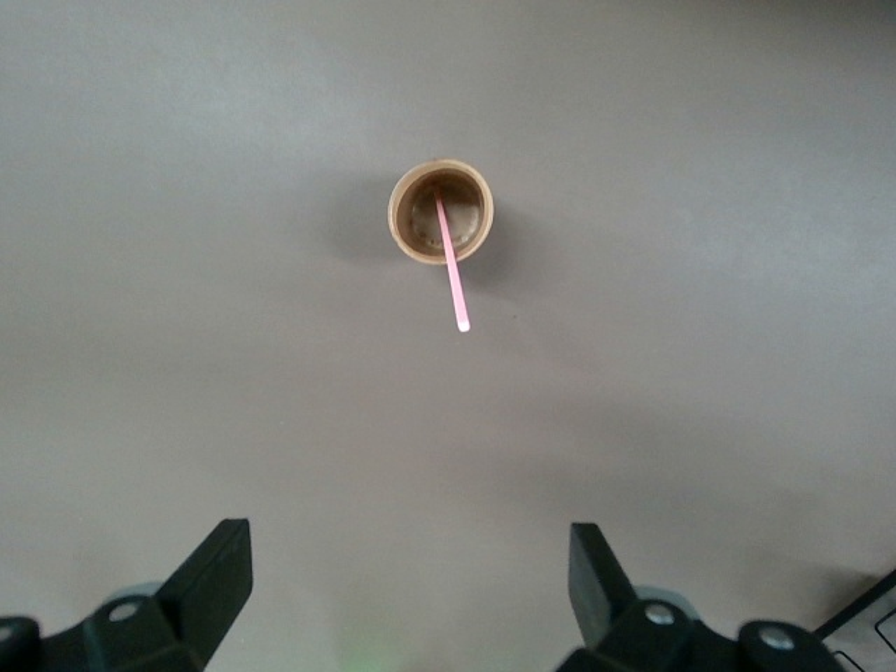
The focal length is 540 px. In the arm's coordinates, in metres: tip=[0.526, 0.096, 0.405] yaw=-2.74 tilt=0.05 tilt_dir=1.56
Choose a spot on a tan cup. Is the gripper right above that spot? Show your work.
Tan cup: at (468, 202)
Going straight down, the gripper lands at: (445, 330)
Offset right in the picture ≈ 0.024 m
Offset up in the picture ≈ 0.129 m
Picture right, in the arm's axes = (cos(yaw), sin(yaw)) = (cos(-2.74), sin(-2.74)) = (-0.920, -0.391)
Picture up, in the arm's axes = (-sin(yaw), cos(yaw)) = (0.391, -0.920)
Move = offset right × picture right + offset up × picture up = 0.024 × (-0.920, -0.391) + 0.129 × (0.391, -0.920) = (0.028, -0.128) m
Goal = tip + move = (0.526, 0.096) + (0.028, -0.128) = (0.554, -0.032) m
Length of the move = √(0.028² + (-0.128)²) = 0.131 m
Lined up (within 0.02 m)? 0.131 ≥ 0.02, so no
